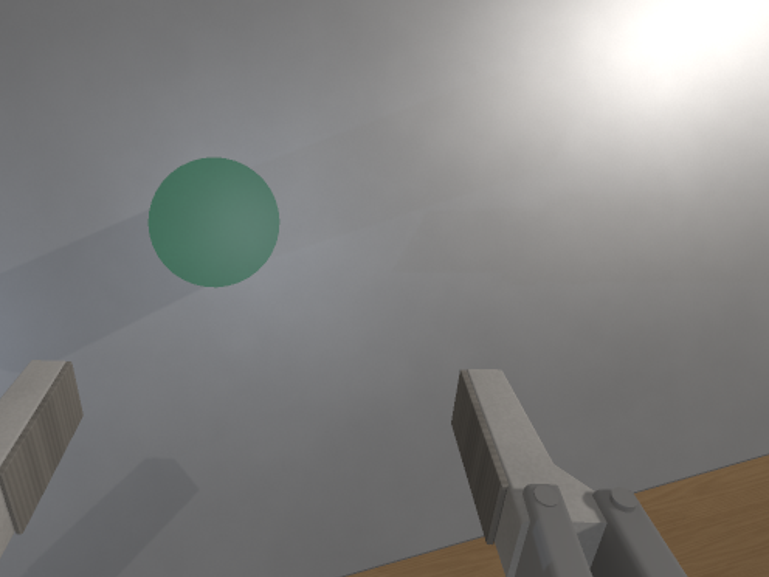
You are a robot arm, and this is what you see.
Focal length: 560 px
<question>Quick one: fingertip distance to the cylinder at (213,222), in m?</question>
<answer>Something like 0.050 metres.</answer>
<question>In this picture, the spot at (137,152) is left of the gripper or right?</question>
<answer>That's left.</answer>
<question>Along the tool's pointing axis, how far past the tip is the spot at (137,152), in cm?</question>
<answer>Around 10.0 centimetres to go.</answer>
